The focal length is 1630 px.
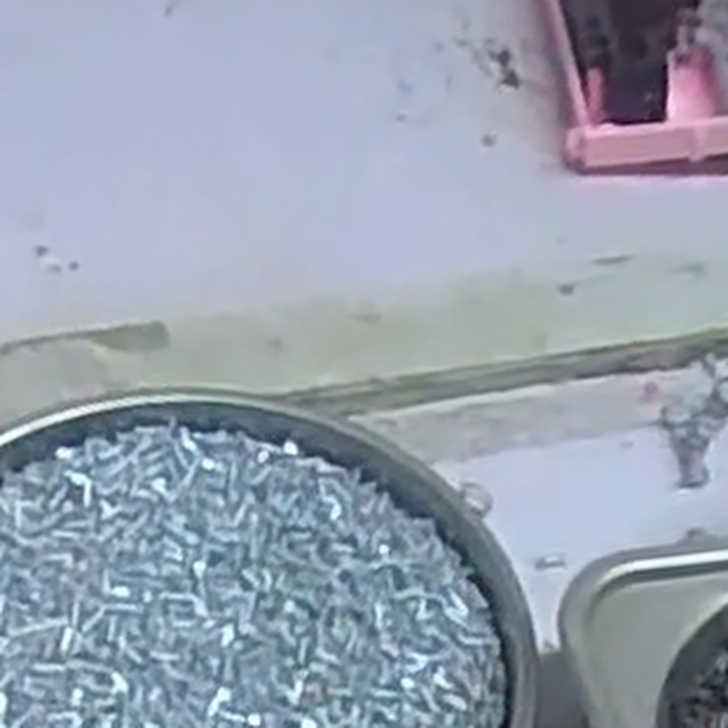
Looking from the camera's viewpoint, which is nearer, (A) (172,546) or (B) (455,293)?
(A) (172,546)

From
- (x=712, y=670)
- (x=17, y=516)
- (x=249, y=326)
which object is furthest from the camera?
(x=249, y=326)

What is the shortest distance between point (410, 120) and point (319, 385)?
114 millimetres

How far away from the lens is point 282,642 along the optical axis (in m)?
0.343

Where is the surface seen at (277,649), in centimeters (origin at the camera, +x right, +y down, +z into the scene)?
(-1.8, 6.0, 34.2)

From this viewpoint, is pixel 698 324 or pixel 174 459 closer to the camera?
pixel 174 459

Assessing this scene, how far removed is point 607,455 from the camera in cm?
40.0

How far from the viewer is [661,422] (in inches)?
16.03

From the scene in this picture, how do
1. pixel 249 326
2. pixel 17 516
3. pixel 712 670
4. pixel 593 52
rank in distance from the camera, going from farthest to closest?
pixel 593 52, pixel 249 326, pixel 17 516, pixel 712 670

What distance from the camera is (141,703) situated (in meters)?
0.328

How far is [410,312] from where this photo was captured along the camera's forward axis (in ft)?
1.370

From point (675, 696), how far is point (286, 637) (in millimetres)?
84

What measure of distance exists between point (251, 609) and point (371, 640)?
1.05 inches

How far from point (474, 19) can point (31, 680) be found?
0.277 m

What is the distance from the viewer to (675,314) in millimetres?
426

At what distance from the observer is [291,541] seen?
35.6 cm

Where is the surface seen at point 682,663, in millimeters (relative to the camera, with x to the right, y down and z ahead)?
(62, 59, 314)

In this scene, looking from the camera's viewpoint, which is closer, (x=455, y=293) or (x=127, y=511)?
(x=127, y=511)

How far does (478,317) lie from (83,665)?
0.147 m

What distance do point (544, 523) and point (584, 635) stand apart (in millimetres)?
77

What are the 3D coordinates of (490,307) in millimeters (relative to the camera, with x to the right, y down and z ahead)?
(33, -14, 424)

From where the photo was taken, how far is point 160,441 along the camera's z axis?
0.366 metres

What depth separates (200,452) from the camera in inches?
14.41
